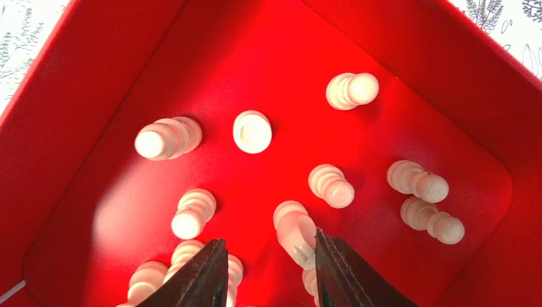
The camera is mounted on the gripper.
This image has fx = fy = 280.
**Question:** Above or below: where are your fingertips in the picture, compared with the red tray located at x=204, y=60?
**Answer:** below

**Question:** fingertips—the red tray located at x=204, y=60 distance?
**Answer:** roughly 0.084 m

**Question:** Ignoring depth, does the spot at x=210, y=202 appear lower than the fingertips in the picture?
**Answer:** no

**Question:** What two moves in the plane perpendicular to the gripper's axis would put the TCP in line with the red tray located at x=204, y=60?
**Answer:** left: 0.032 m / up: 0.058 m

